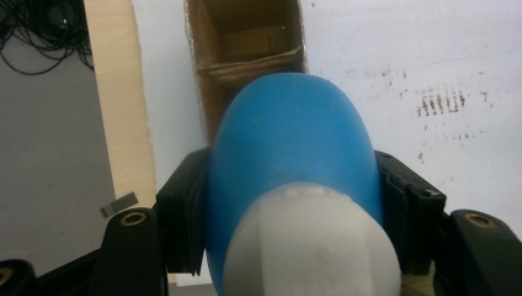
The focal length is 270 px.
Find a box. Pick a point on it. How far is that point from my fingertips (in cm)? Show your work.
Where the fingertips would meet: pixel (284, 166), depth ≈ 11.4 cm
Box: pixel (244, 32), depth ≈ 40.5 cm
Forward = object depth - fingertip depth = 40.5 - 11.4 = 29.1 cm
Right of the fingertips ≈ -3.5 cm
Down from the fingertips ≈ -18.3 cm
Distance = √(forward² + right² + down²) = √(29.1² + (-3.5)² + (-18.3)²) = 34.6 cm
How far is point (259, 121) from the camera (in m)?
0.08
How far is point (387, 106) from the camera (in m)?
0.41
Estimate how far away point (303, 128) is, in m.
0.08
